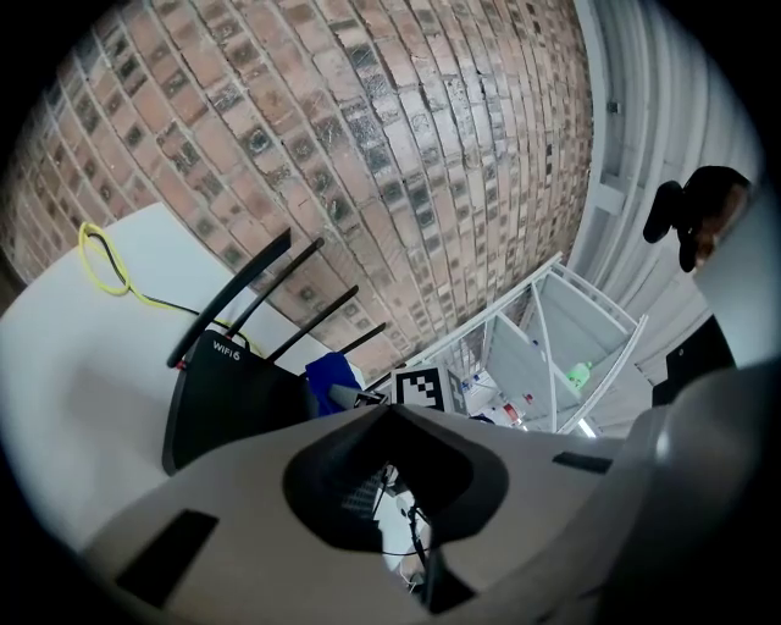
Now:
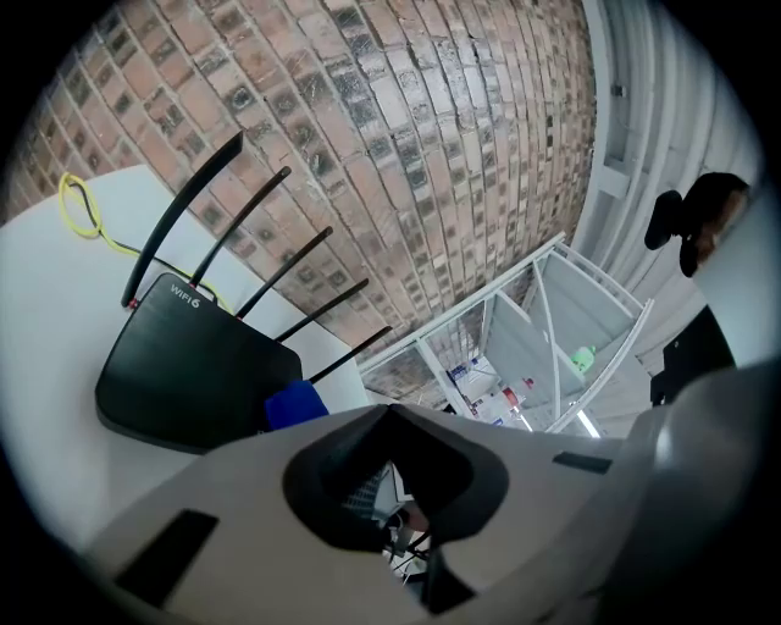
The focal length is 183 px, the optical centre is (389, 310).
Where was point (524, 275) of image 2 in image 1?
[523, 295]
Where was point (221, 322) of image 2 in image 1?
[256, 368]
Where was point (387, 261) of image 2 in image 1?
[396, 293]
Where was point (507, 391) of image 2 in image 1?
[507, 407]
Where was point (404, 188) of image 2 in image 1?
[413, 228]
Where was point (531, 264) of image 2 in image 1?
[530, 285]
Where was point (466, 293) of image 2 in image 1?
[468, 315]
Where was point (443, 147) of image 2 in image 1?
[450, 187]
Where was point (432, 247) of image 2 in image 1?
[437, 277]
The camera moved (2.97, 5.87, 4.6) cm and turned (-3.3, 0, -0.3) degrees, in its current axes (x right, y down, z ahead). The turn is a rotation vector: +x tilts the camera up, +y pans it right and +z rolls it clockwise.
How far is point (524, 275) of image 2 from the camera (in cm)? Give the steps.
Match in image 1: (523, 295)
Lens distortion: too large to triangulate
Estimated depth ≈ 100.0 cm
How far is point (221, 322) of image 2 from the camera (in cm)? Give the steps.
Match in image 1: (256, 368)
Lens distortion: too large to triangulate
Estimated depth ≈ 19.5 cm
